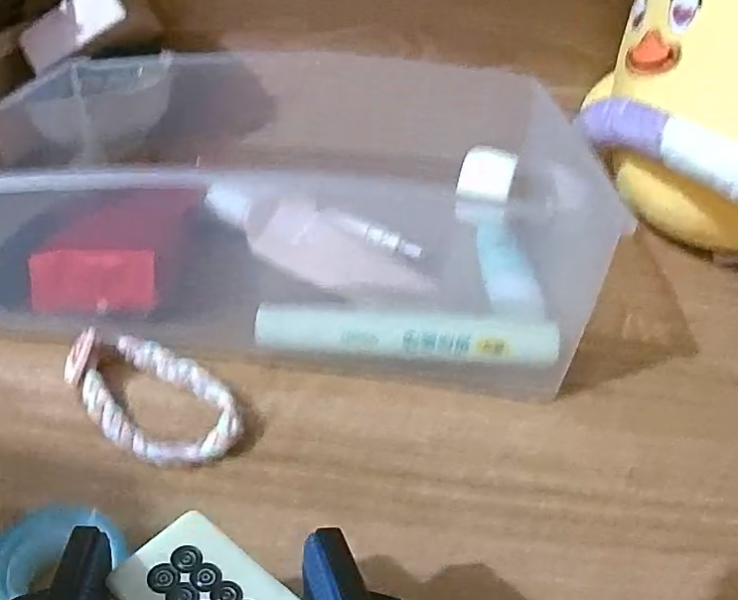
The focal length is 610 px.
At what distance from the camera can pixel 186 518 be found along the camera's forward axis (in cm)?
11.0

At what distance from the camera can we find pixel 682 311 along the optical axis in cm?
27.5

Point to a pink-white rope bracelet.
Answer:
(153, 401)

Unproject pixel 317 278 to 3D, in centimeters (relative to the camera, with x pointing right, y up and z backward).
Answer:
(-1.6, 0.7, -19.7)

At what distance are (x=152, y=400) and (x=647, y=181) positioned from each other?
0.868ft

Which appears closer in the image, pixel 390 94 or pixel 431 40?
pixel 390 94

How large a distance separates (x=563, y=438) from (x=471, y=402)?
0.116 feet

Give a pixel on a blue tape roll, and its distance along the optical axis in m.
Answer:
[24, 560], 0.130 m

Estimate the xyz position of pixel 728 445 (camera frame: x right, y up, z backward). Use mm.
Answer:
(145, -47, -206)

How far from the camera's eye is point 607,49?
0.387 m

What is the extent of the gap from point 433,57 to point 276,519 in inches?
13.39

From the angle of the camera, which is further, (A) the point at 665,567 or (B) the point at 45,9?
(B) the point at 45,9

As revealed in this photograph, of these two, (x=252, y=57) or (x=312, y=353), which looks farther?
(x=252, y=57)

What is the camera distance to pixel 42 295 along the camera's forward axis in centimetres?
20.7

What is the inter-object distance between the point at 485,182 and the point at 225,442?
17.8 cm

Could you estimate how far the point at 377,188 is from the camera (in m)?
0.175

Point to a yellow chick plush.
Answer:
[720, 102]

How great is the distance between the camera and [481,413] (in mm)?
209

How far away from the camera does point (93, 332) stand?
212 millimetres

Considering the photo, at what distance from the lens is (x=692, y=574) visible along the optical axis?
160mm
